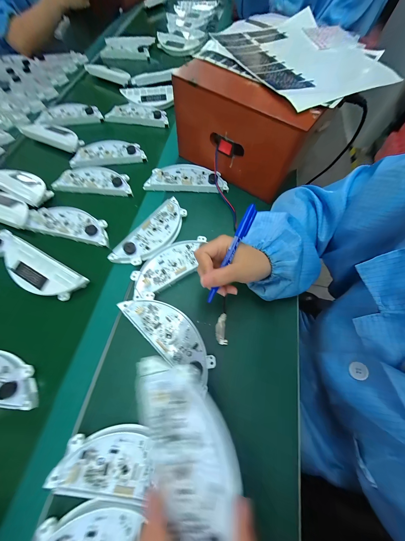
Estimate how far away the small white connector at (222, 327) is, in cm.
29.1
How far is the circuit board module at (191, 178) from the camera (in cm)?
41.1
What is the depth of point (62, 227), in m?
0.36
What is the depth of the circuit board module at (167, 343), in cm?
27.9
